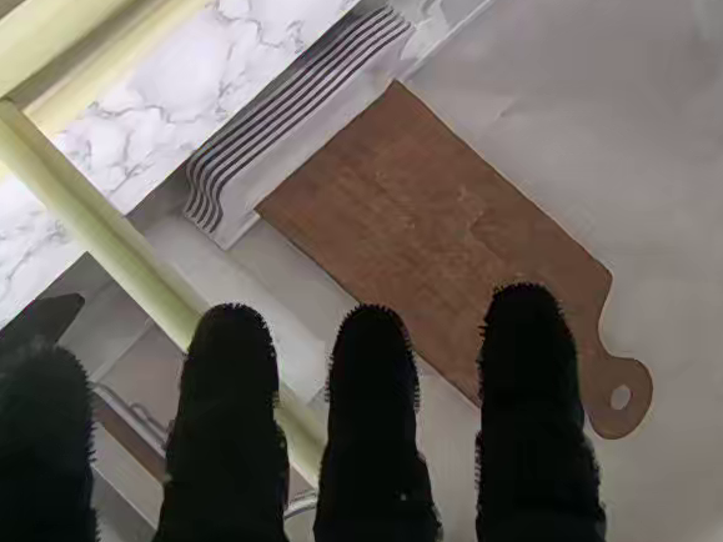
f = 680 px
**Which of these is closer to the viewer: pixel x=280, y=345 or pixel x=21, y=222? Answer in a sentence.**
That's pixel x=21, y=222.

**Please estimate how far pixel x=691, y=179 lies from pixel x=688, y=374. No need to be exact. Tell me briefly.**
Best guess: 17 cm.

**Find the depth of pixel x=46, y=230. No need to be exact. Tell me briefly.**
Looks like 35 cm.

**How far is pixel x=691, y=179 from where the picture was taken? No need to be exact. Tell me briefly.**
57 cm from the camera.

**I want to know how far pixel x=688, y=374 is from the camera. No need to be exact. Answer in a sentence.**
The camera is 52 cm from pixel x=688, y=374.

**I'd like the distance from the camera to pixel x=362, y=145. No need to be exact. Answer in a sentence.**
It's roughly 52 cm from the lens.

